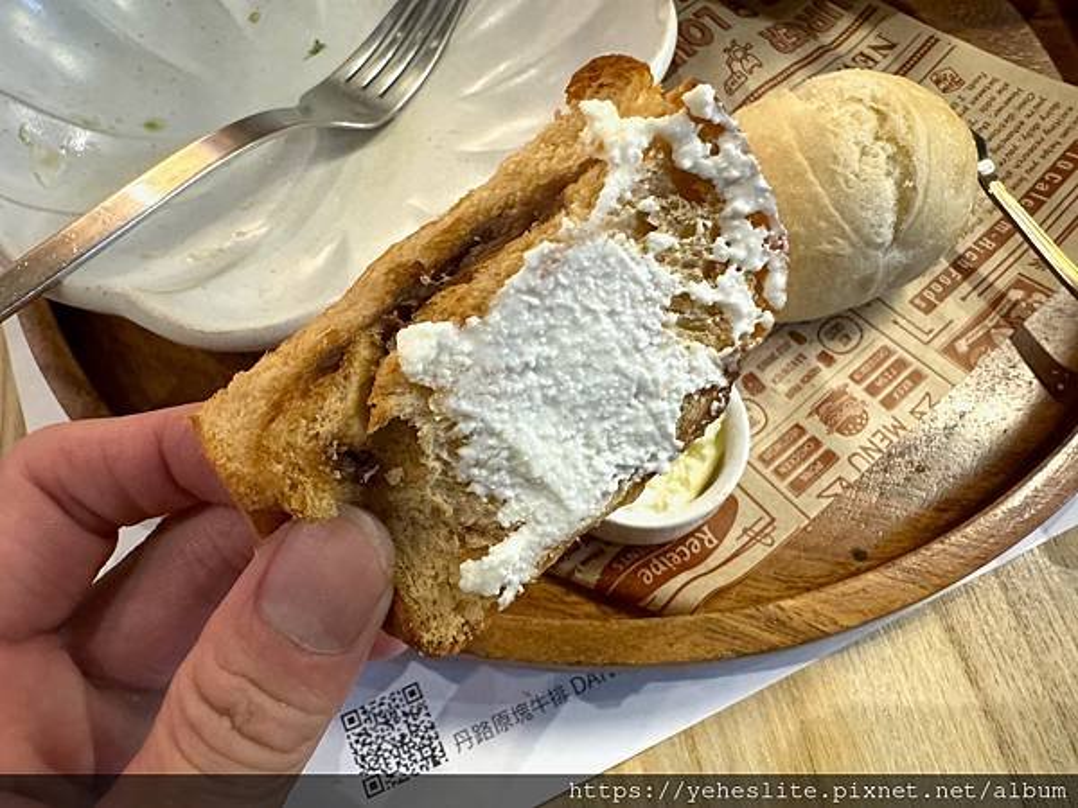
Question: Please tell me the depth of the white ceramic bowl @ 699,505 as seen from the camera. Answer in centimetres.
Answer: 35.1 centimetres.

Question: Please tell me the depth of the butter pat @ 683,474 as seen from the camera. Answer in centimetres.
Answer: 35.9 centimetres.

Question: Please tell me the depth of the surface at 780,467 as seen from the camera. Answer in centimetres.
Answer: 37.1 centimetres.

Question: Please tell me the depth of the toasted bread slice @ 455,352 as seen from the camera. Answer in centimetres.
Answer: 25.9 centimetres.

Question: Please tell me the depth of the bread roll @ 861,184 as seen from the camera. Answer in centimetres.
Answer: 37.5 centimetres.

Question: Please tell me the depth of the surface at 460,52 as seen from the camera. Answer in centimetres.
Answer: 42.7 centimetres.

